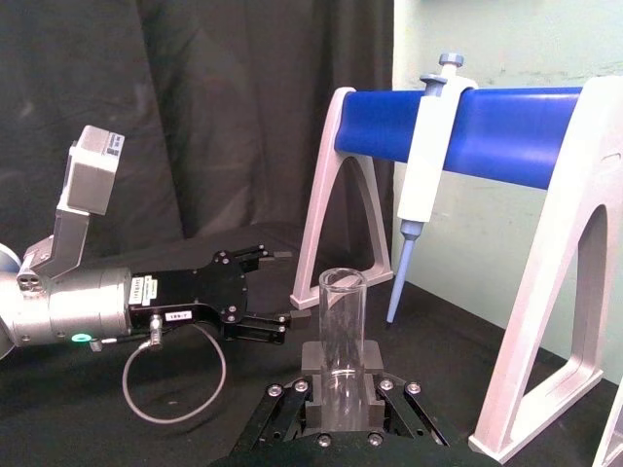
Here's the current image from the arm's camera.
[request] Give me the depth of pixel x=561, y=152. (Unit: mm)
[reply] Roughly 249 millimetres.
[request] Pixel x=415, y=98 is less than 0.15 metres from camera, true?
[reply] No.
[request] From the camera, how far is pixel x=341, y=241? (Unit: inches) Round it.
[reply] Roughly 39 inches from the viewpoint.
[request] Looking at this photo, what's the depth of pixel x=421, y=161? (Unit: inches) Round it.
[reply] Approximately 12 inches.
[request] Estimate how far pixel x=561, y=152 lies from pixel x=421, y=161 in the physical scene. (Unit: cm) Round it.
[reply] Looks like 10 centimetres.
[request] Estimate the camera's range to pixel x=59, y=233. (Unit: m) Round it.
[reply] That's 0.25 metres.
